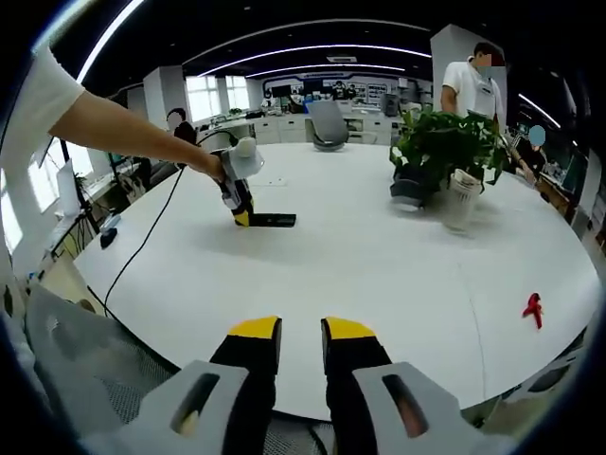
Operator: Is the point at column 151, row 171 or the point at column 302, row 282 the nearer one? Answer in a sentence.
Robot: I'd say the point at column 302, row 282.
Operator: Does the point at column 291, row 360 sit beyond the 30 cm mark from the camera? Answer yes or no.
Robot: No
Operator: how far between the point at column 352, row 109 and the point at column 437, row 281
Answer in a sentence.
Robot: They're about 303.8 cm apart.
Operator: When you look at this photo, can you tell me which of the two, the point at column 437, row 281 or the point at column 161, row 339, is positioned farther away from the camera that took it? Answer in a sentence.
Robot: The more distant is the point at column 437, row 281.
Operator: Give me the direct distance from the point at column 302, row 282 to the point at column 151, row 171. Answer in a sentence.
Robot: They're about 259.8 cm apart.
